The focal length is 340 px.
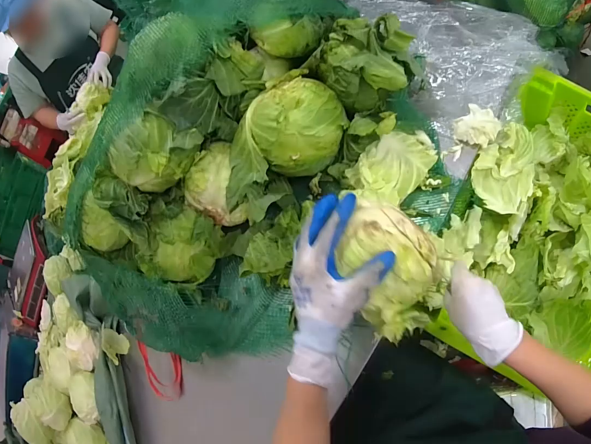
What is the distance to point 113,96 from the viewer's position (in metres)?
0.468

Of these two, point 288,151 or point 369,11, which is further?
point 369,11

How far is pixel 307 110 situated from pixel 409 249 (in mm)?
240

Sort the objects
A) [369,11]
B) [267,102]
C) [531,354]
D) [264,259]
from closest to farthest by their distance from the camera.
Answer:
[531,354] < [267,102] < [264,259] < [369,11]

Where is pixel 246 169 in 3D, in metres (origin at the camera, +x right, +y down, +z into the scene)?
(-0.079, -0.081, 0.522)

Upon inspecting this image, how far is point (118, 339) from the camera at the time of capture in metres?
0.717

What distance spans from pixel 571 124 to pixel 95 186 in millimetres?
987

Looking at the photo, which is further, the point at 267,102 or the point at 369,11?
the point at 369,11

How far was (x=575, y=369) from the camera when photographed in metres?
0.257

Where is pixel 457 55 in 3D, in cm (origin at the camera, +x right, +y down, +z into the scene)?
(28.6, -31.3, 51.0)

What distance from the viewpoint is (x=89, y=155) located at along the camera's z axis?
48.2 centimetres

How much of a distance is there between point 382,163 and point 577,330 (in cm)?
54.2

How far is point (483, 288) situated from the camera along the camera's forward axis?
0.343m

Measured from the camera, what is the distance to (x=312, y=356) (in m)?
0.346

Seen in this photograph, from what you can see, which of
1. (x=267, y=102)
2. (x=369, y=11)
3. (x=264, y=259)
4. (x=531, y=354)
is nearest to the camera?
(x=531, y=354)

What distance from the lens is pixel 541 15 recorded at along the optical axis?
450 millimetres

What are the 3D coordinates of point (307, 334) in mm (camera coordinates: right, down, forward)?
(9, 123, 354)

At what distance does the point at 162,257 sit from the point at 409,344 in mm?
451

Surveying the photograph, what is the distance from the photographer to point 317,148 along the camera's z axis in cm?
49.0

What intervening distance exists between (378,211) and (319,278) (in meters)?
0.101

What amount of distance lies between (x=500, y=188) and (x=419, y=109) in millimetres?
201

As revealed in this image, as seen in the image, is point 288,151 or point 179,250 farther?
point 179,250

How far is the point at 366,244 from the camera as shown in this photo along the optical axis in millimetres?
360
